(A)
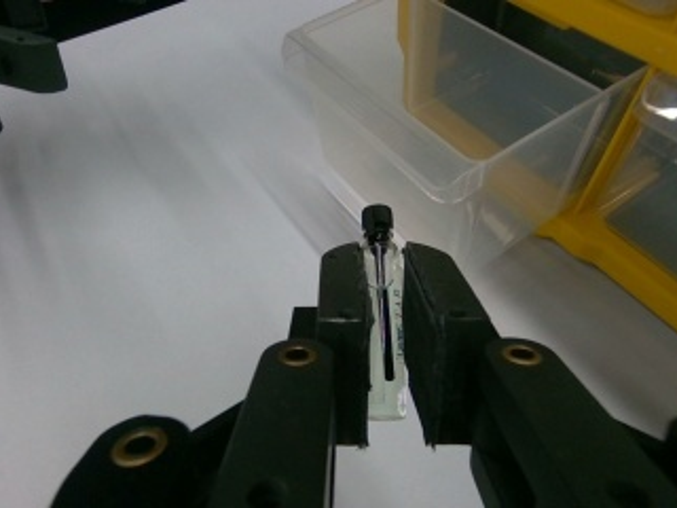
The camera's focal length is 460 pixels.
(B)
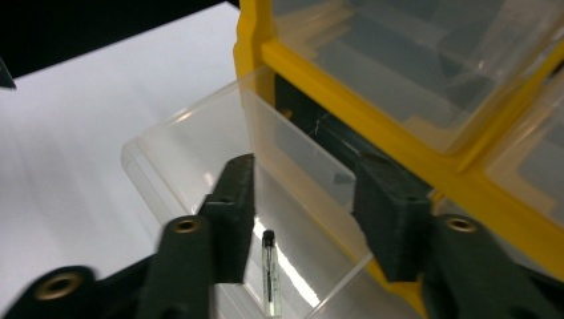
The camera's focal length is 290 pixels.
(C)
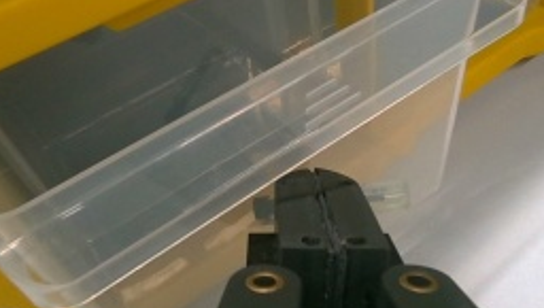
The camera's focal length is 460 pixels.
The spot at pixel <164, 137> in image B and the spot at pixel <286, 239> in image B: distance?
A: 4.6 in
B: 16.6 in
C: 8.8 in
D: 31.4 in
A
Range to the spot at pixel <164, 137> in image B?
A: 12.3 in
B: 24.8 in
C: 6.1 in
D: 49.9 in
C
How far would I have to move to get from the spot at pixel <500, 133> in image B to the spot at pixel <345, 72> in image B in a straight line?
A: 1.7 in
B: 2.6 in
B
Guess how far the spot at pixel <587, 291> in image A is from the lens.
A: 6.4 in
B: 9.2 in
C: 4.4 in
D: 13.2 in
B
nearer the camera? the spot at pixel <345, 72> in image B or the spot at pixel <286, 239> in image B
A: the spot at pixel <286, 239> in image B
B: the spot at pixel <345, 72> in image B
B
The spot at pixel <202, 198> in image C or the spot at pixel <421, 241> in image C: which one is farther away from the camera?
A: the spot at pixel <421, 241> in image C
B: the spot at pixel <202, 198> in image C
A
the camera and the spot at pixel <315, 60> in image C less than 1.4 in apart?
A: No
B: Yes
A
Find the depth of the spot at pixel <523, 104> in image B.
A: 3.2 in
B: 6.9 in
A
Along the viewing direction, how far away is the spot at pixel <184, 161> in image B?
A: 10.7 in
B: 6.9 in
B
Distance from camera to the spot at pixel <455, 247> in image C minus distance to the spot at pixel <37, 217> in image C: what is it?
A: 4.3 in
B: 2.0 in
A
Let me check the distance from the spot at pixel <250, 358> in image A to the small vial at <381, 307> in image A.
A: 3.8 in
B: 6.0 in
B
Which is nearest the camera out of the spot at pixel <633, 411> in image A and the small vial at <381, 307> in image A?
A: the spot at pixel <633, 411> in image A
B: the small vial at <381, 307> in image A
B
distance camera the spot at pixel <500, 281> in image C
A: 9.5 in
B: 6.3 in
B
